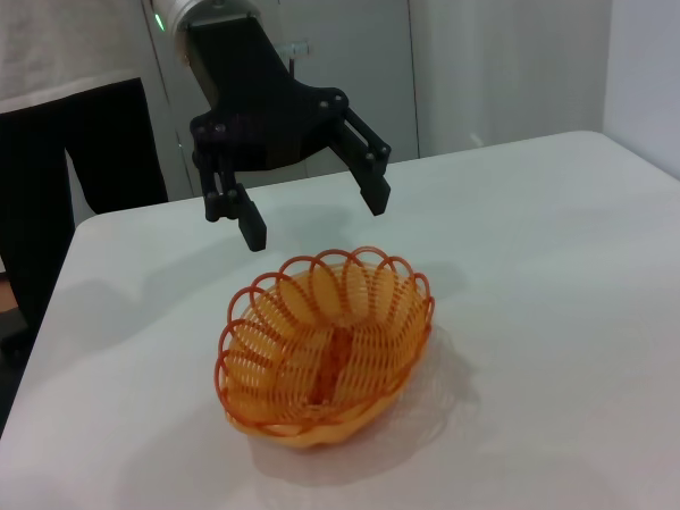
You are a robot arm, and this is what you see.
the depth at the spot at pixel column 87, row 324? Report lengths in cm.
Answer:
approximately 57.3 cm
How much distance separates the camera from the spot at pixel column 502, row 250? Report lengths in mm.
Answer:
approximately 619 mm
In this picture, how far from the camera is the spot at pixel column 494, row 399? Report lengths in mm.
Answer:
approximately 452 mm
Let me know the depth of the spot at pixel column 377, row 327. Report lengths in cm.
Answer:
approximately 48.7 cm
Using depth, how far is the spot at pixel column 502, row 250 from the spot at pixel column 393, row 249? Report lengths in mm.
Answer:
approximately 98 mm
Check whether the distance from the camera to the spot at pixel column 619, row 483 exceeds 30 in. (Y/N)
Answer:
N
